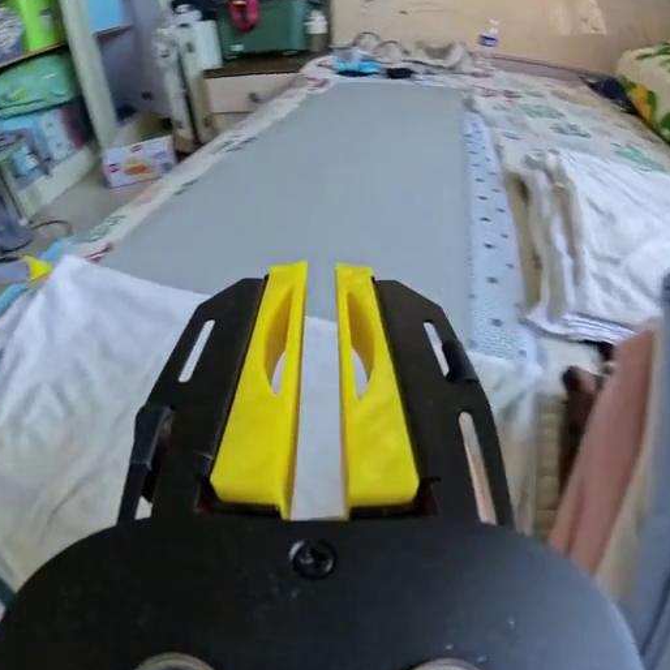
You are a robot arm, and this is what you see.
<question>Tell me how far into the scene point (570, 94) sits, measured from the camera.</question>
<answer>144.6 cm</answer>
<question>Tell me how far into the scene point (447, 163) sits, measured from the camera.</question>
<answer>78.4 cm</answer>
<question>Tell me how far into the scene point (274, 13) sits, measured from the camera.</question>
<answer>173.6 cm</answer>
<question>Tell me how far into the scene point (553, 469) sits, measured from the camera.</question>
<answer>32.6 cm</answer>
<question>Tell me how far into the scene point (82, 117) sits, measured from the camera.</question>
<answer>224.4 cm</answer>
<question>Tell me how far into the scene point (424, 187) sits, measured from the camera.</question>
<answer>70.3 cm</answer>
